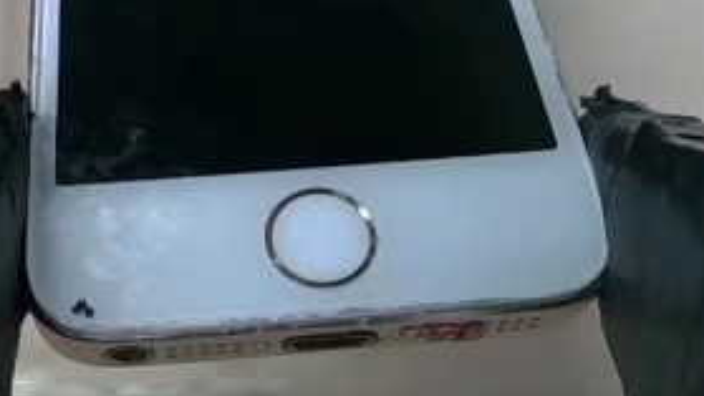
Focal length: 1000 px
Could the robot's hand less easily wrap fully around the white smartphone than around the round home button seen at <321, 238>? yes
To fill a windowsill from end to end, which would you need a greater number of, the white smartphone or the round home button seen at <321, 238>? the round home button
